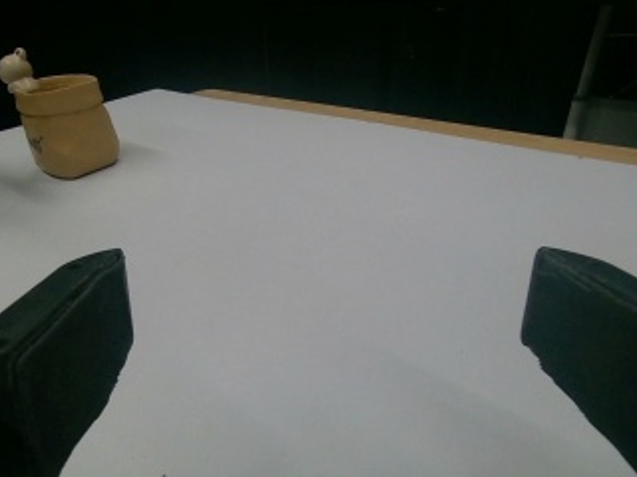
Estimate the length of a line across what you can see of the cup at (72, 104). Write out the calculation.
Real size ≈ 7.2 cm
Edges: (23, 125), (100, 94)
Size in the image = sqrt((100 - 23)^2 + (125 - 94)^2) = 83 px
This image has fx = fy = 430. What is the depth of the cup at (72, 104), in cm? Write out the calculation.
Depth = focal length * real size / size in the image = 430 * 7.2 / 83 = 37.3 cm
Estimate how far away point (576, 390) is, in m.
0.08
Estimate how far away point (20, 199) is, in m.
0.36
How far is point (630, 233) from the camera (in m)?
0.26
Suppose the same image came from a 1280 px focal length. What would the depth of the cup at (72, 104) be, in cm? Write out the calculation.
Depth = focal length * real size / size in the image = 1280 * 7.2 / 83 = 111.0 cm
